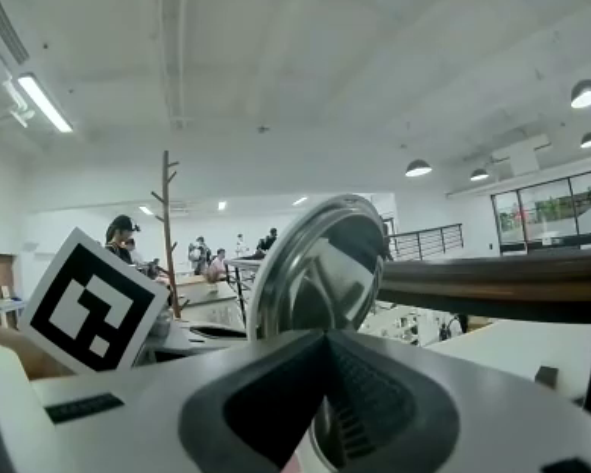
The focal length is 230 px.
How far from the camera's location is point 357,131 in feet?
14.47

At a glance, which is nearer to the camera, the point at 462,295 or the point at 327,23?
the point at 462,295

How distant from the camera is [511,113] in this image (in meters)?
2.95

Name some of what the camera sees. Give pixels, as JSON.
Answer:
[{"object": "lid", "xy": [318, 269]}]

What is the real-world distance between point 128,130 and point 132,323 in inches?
201.45

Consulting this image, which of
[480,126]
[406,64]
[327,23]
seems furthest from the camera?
[480,126]

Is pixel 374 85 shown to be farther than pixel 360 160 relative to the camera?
No

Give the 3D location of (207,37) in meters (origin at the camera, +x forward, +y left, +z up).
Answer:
(2.190, 1.164, 2.380)

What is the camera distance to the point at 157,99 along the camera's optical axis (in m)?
2.91

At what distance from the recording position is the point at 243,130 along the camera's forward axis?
411.4 cm

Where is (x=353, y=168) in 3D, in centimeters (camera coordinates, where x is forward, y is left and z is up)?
(454.7, -119.1, 143.5)

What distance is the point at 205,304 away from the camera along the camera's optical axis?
175.2 centimetres

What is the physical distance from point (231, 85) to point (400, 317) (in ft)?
19.69

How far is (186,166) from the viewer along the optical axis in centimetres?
405.9

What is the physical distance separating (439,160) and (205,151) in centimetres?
540.0

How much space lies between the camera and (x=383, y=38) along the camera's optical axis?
7.357 ft

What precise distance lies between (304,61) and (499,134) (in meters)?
4.48

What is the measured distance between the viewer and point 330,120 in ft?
13.48
